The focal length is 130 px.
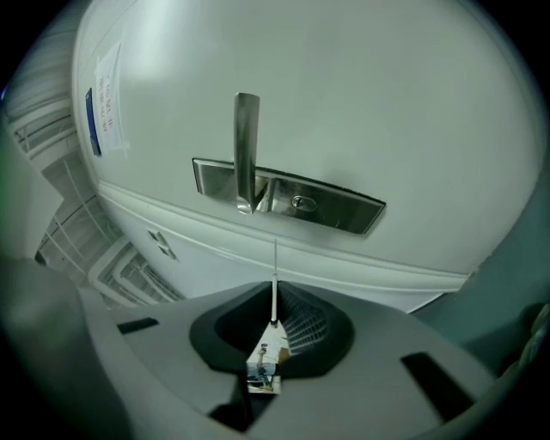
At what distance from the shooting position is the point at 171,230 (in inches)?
13.58

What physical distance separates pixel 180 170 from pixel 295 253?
302 millimetres

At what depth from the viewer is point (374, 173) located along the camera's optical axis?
15.2 centimetres

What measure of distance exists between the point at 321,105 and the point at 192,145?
0.690ft

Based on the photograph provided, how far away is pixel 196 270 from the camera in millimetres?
537

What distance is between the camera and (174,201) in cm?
28.2

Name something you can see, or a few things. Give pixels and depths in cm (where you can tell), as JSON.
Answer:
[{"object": "thin key", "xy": [275, 275]}, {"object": "small tag", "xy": [264, 364]}, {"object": "small round keyhole", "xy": [299, 202], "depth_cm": 19.6}, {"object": "handle", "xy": [247, 145], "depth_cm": 10.4}]

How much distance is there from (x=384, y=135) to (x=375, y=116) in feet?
0.088

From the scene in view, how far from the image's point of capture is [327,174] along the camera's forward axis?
17.0cm

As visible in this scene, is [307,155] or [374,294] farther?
[374,294]

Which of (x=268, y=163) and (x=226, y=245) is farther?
(x=226, y=245)

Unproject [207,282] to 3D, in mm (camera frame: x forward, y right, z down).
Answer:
(592, -361, 336)

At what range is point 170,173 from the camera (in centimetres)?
23.0

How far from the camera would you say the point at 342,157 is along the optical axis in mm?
152

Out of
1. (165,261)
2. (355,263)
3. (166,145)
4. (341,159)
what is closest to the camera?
(341,159)

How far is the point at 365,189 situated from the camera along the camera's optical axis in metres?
0.168

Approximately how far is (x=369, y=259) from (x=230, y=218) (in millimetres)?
327

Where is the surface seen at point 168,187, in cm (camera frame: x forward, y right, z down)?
(25.8, -26.3, -7.6)
